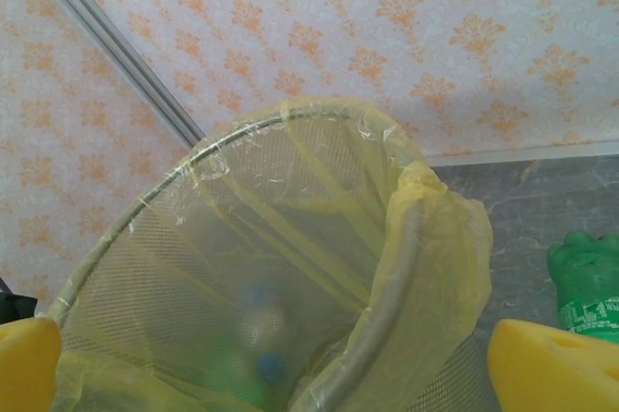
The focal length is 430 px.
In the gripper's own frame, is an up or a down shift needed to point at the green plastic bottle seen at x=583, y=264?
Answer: In the gripper frame, pointing straight at the green plastic bottle seen at x=583, y=264 requires the gripper to move down.
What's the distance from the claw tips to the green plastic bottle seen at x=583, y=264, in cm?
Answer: The distance from the fingertips to the green plastic bottle seen at x=583, y=264 is 37 cm.
